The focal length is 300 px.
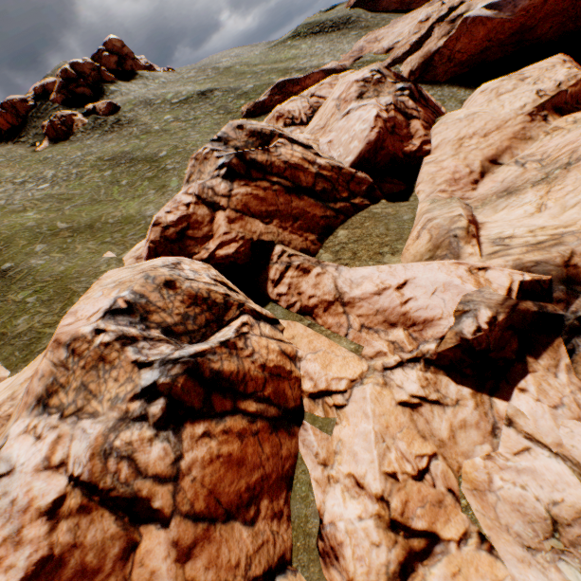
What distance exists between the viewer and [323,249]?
20526 mm

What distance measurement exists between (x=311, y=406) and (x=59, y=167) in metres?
48.0

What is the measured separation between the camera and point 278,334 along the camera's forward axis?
15604 mm

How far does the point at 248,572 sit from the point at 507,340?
39.6ft

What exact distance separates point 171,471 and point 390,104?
2899cm

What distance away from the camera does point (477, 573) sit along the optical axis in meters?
8.51

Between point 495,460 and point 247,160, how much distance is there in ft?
67.6

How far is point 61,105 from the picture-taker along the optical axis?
53.1 meters

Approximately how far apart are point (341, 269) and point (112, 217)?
77.3 ft

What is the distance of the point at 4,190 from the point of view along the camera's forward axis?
3722 cm

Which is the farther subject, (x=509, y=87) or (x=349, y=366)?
(x=509, y=87)

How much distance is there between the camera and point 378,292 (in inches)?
611

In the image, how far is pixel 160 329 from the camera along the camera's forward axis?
1229 centimetres

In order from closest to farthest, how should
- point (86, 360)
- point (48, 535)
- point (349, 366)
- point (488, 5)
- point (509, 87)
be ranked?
point (48, 535) < point (86, 360) < point (349, 366) < point (509, 87) < point (488, 5)

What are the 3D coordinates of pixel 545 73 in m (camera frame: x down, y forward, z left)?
(-17.40, 24.23, -20.48)

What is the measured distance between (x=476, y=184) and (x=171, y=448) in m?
23.3

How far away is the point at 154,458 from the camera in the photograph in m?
8.92

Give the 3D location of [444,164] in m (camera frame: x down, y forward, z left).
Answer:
(-9.22, 22.15, -11.27)

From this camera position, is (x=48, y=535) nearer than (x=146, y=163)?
Yes

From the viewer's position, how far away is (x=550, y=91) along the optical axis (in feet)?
73.4

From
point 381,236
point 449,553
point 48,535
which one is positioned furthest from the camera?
point 381,236

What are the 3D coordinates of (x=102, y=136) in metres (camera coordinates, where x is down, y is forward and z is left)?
(-23.86, 47.26, 28.94)

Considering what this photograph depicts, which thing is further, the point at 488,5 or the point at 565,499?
the point at 488,5
